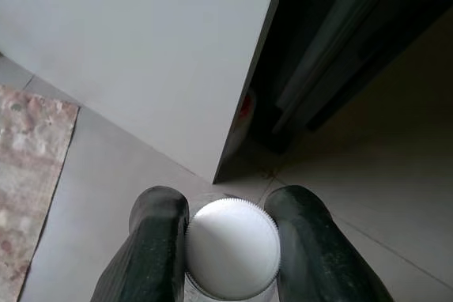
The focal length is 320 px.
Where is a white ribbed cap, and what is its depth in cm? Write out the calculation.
Pixel: (232, 236)
Edges: (232, 198), (232, 300)
Apparent span = 300 - 198 = 102 px
Physical span: about 2.7 cm
Distance from the camera = focal length * physical span / apparent span = 320 * 2.7 / 102 = 8.5 cm
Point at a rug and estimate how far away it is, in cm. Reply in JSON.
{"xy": [10, 134], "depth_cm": 70.7}
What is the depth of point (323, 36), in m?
0.331
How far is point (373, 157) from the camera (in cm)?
80.2
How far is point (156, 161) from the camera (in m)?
0.701
